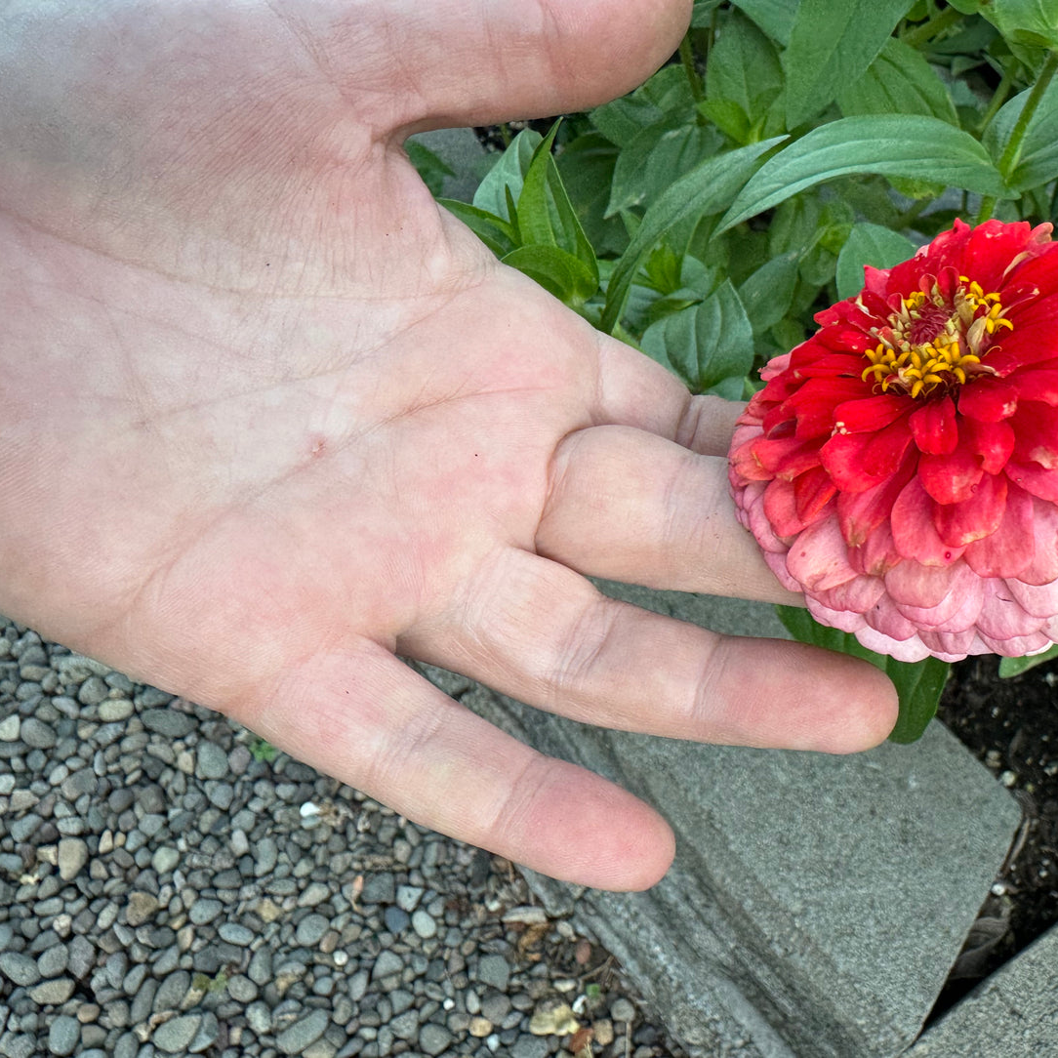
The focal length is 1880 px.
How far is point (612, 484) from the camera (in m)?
0.336
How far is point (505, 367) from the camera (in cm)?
34.9
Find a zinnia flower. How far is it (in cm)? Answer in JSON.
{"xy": [989, 445], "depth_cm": 27.5}
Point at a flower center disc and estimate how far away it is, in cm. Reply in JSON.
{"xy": [936, 339], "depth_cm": 28.8}
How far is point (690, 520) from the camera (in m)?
0.327
